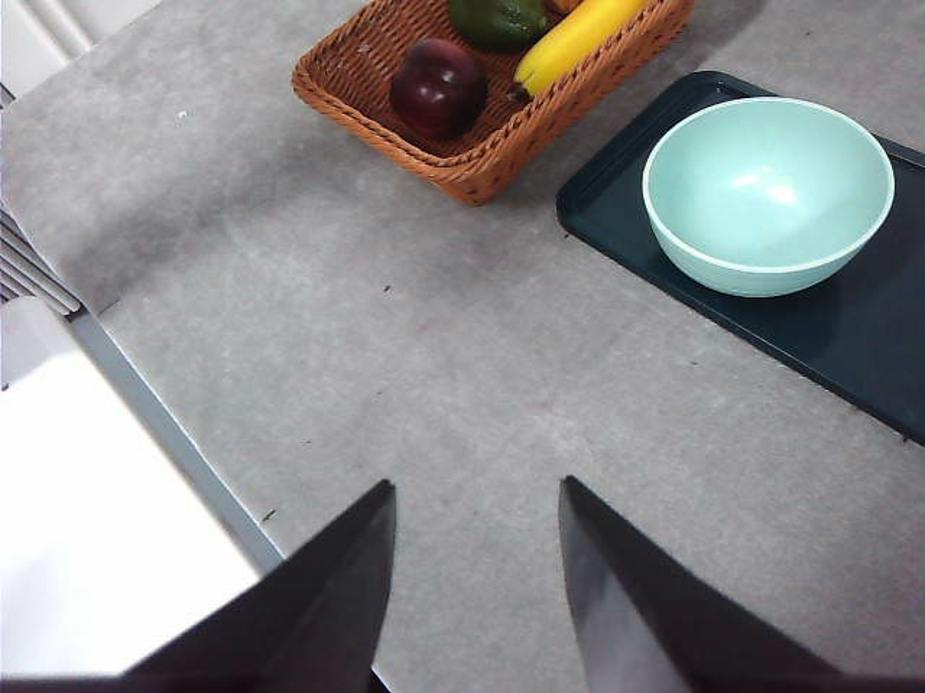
[request] What are the coordinates, in centimetres, of the plum in a camera-centered frame with axes x right, y up, z backward?
[reply] -2.4, 17.1, -43.2
[request] Can you work out the 3D position of the banana relative to the camera? Please use x right, y up, z backward and give the numbers in centimetres.
[reply] 7.3, 20.3, -42.9
